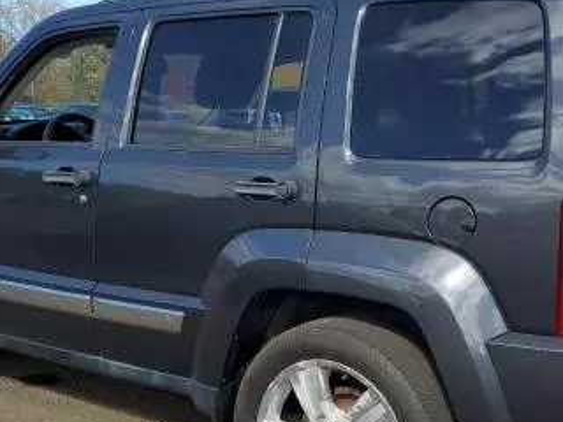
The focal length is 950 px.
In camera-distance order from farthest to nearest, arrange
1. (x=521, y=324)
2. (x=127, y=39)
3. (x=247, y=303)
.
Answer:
(x=127, y=39) → (x=247, y=303) → (x=521, y=324)

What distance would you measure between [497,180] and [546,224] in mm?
205

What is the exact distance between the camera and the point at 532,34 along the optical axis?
115 inches

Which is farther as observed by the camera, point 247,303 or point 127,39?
point 127,39

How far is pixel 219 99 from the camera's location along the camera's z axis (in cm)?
364

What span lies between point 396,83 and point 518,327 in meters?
0.91

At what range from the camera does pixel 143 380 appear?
3.82m

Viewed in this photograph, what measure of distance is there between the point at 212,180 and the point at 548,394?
4.67 ft

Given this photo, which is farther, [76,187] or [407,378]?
[76,187]

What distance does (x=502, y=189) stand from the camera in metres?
2.85

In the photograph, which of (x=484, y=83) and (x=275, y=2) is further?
(x=275, y=2)

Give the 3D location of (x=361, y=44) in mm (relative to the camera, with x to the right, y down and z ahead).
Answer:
(275, -569, 3275)

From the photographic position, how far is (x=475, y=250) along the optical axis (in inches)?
114

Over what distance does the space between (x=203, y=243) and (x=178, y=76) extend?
2.38ft

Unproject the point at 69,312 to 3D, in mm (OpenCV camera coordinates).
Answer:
(-882, 422, 3989)

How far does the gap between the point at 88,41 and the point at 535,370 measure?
248 cm

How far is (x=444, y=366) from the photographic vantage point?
115 inches

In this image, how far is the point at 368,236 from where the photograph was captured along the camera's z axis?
3095 mm

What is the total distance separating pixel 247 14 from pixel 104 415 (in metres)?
2.16

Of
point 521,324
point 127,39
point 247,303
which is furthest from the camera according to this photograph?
point 127,39

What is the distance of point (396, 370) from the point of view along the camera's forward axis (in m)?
3.01

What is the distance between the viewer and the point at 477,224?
288 cm

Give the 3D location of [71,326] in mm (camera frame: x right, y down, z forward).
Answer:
(-880, 484, 4011)
